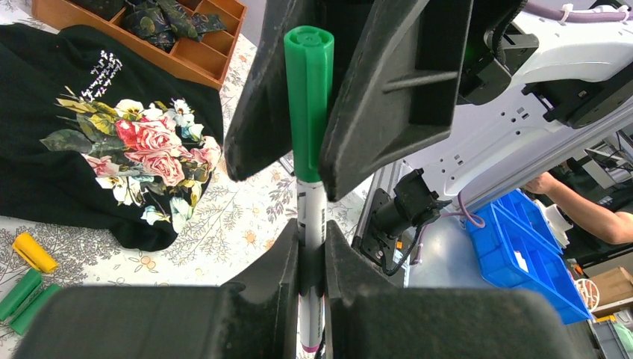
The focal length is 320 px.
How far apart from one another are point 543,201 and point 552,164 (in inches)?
31.70

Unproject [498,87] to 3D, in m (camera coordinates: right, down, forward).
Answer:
(0.139, -0.072, 0.245)

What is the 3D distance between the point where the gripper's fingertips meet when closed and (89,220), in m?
0.282

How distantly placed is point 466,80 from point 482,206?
28.46 inches

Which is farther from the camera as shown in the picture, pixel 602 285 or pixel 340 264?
pixel 602 285

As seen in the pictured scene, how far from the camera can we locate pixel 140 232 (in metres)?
0.338

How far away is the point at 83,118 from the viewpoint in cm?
34.9

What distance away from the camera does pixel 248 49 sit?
74.4 centimetres

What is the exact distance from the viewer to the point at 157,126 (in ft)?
1.437

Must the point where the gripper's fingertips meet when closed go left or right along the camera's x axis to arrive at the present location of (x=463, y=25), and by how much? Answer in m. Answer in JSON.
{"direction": "right", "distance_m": 0.055}

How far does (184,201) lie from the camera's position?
0.387 m

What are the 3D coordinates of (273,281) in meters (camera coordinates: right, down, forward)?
(-0.011, 0.024, 0.077)

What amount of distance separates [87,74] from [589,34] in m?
0.545

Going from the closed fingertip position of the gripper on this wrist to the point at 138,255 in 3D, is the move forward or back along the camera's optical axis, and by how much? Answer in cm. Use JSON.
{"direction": "forward", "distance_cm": 19.7}

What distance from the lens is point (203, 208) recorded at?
0.429 meters

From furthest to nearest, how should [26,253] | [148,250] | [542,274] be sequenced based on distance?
[542,274] > [148,250] > [26,253]

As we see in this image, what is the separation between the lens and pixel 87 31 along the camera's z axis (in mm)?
420

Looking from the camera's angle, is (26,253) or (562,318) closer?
(26,253)

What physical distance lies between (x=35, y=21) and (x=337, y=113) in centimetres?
57.2

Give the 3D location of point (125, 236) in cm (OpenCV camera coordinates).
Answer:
(-20.3, 5.7, 33.6)

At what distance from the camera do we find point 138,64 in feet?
1.438

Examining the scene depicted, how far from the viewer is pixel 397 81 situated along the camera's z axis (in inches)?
3.94

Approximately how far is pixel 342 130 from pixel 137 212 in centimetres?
32.3

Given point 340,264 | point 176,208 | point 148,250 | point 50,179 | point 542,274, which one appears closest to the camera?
point 340,264

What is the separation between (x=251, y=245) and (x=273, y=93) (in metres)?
0.372

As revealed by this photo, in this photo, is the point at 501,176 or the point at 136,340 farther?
the point at 501,176

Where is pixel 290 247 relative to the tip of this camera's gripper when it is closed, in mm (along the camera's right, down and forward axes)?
(-6, 1, -45)
